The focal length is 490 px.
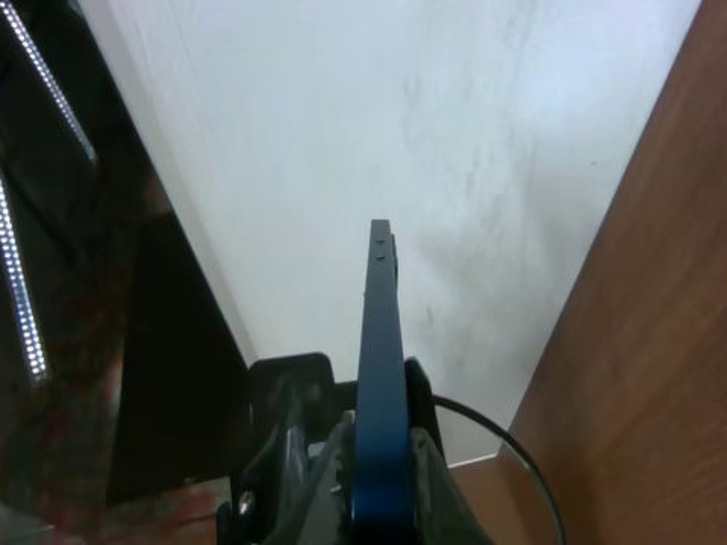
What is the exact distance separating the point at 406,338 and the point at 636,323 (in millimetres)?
245

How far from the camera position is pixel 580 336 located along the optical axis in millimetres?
558

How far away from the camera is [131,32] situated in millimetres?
278

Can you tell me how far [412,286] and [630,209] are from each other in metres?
0.22

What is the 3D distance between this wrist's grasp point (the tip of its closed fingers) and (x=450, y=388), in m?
0.63

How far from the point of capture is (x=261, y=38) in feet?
0.96

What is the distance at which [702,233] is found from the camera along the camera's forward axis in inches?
13.80

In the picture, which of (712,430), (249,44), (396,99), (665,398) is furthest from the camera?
(665,398)

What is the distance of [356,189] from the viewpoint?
1.289 ft

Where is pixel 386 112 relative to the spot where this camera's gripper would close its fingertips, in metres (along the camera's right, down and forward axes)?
(0.011, -0.147, 0.250)

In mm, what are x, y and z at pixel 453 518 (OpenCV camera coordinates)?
(11, 30, 60)

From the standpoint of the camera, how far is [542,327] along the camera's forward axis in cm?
61.9

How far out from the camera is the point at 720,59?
0.31 metres

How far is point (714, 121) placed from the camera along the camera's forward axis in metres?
0.32

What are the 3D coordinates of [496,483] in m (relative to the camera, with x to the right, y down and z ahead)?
(0.256, 0.406, 0.929)

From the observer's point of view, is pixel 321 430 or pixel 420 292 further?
pixel 420 292

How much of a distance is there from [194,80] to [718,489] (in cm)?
49.0

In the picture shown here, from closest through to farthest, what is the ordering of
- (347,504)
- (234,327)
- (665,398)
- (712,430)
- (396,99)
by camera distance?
(347,504), (396,99), (712,430), (665,398), (234,327)

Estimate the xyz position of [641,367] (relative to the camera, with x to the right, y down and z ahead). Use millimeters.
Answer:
(265, 90, 451)

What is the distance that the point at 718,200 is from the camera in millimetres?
330

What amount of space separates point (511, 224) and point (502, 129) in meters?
0.11

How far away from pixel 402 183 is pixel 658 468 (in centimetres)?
36.3

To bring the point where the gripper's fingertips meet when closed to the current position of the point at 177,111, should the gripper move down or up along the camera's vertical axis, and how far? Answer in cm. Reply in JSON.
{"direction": "up", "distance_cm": 13.7}

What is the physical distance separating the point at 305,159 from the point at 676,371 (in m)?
0.35

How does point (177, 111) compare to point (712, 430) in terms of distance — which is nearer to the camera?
point (177, 111)

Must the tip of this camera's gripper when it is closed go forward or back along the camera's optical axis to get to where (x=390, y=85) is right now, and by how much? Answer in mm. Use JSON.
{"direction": "forward", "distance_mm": 234}

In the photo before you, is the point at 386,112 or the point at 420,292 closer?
the point at 386,112
